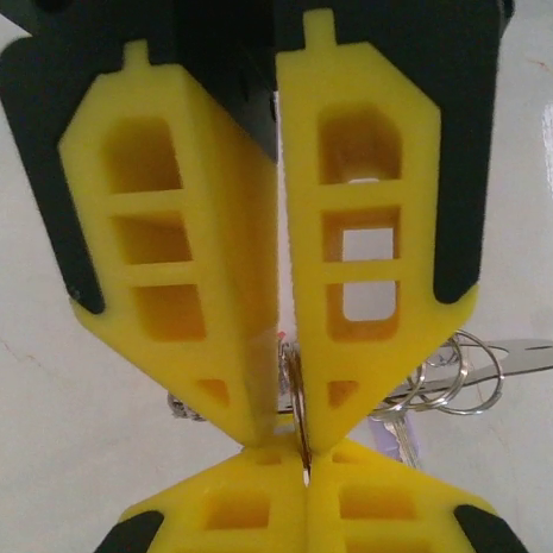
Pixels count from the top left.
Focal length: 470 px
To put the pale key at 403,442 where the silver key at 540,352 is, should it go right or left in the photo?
right

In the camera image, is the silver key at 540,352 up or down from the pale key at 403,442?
up

